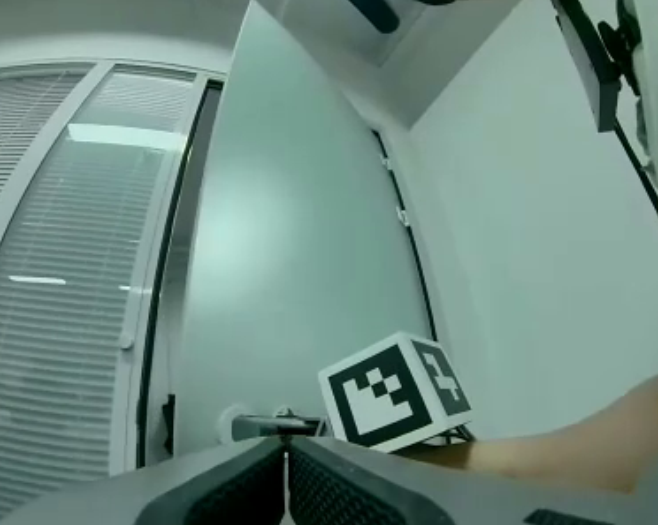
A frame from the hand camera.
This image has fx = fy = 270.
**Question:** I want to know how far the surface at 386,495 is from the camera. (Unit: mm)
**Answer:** The camera is 57 mm from the surface at 386,495.

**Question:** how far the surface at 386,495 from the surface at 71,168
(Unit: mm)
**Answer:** That's roughly 952 mm.

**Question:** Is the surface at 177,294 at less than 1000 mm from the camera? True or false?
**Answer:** true

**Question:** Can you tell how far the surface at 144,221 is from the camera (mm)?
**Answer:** It's about 586 mm away.

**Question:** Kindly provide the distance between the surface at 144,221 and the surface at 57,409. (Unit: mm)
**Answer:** approx 483 mm

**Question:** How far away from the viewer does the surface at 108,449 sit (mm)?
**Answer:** The surface at 108,449 sits about 323 mm away.

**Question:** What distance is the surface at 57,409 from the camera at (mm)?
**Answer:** It's about 307 mm away.

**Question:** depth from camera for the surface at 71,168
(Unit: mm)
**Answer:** Around 548 mm.

